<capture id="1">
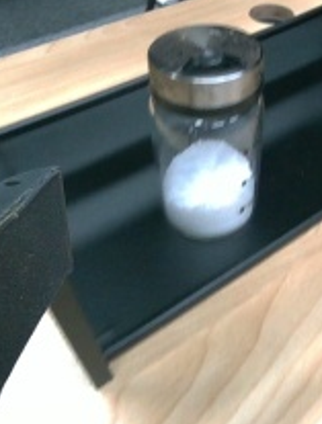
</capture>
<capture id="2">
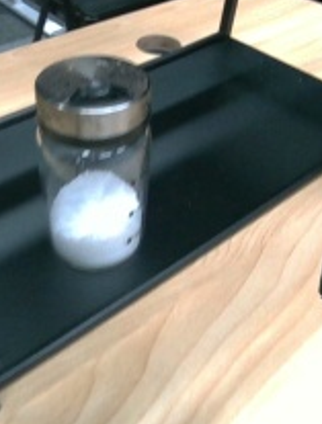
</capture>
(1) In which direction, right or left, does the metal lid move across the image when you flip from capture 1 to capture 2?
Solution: Left.
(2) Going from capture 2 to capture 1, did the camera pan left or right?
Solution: Left.
